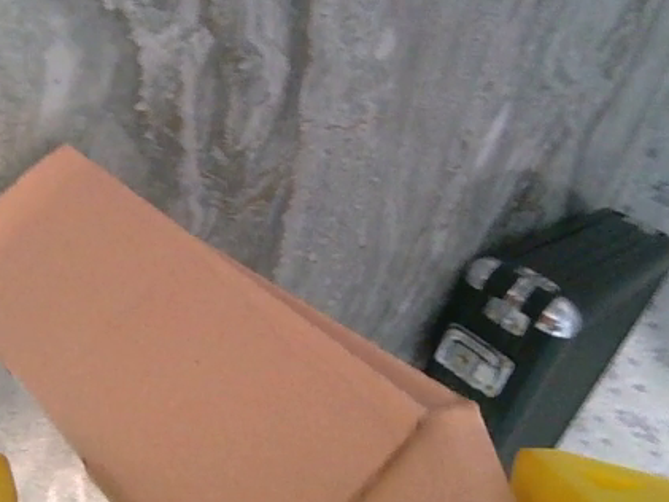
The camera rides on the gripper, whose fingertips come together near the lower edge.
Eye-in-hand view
EE-frame delta to the paper box @ 312,482:
right 0.8 cm, then up 0.1 cm, then back 0.1 cm
fingertip plane to the black case @ 537,318:
20.8 cm
the black case @ 537,318 left-right relation to gripper:
right
